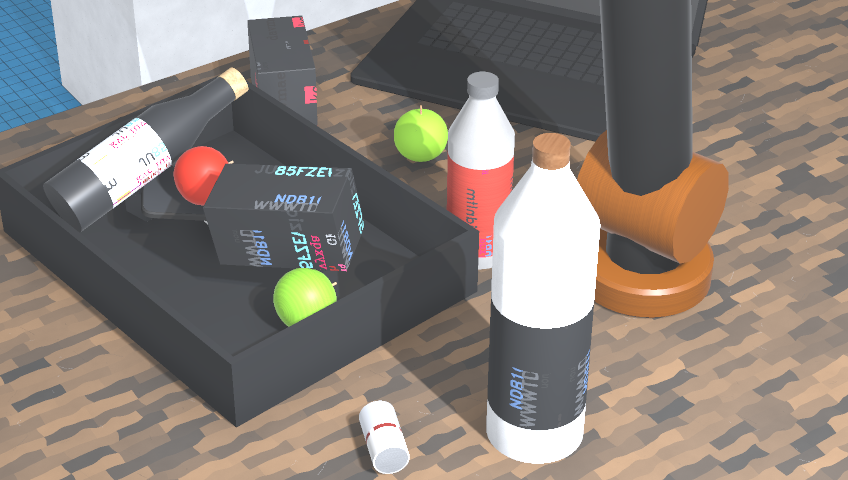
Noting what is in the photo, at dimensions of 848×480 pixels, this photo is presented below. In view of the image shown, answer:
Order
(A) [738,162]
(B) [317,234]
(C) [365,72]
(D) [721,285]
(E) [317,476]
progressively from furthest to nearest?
(C) [365,72], (A) [738,162], (D) [721,285], (B) [317,234], (E) [317,476]

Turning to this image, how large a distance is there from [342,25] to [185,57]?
98.8 cm

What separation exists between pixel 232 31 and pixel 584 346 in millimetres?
1772

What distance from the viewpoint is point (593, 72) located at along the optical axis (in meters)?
2.074

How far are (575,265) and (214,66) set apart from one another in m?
0.796

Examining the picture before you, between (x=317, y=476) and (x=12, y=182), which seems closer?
(x=317, y=476)

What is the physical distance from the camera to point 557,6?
2183 mm

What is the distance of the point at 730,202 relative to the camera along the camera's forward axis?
1.887 m

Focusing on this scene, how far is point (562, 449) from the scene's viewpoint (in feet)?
5.126

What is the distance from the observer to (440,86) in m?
2.049

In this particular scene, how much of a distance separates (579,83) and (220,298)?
548 millimetres

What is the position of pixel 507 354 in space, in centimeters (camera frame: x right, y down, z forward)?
(7.1, 9.8, 150.4)

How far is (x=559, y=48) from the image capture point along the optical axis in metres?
2.118

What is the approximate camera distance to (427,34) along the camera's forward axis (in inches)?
84.35

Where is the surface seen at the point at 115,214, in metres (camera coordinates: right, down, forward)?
(-0.324, -0.027, 1.857)

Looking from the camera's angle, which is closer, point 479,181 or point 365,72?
point 479,181

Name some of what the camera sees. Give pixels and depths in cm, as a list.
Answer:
- bottle (542, 309): 146.0 cm

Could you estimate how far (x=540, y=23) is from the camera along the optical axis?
2.166m
